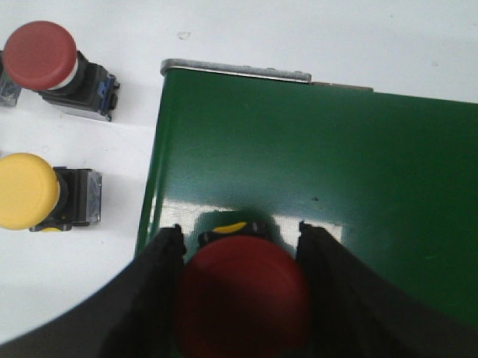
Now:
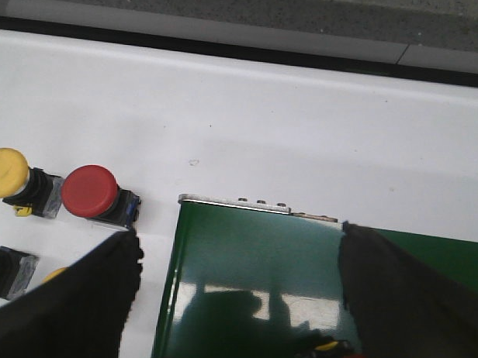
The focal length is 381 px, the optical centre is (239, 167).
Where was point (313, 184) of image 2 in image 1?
[335, 60]
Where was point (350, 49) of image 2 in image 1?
out of view
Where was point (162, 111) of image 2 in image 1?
out of view
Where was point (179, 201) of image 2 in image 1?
[162, 71]
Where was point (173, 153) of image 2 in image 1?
[157, 24]
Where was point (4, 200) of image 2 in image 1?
out of view
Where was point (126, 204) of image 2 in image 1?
[96, 83]
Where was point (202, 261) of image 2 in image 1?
[195, 144]
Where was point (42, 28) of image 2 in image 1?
out of view
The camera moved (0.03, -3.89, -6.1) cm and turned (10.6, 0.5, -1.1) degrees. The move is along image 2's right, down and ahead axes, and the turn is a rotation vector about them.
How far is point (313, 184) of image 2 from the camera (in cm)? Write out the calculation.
In image 1: (335, 60)
Lens distortion: small
With the camera's turn undone = (335, 60) rotated by (-10.6, -0.5, 1.1) degrees = (330, 135)
Disparity in y = 135 - 184 = -49 px
Pixels from centre = 135 - 167 = -32 px
Depth = (focal length · move down - pixels from centre · move ahead) / disparity = (381 · (-3.89) - (-32) · (-6.1)) / (-49) = (-1482.09 - 195.2) / (-49) = -1677.29 / (-49) = 34.2 cm
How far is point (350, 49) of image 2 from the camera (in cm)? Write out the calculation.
In image 1: out of view, so can't triangulate
Depth ≈ 36.2 cm
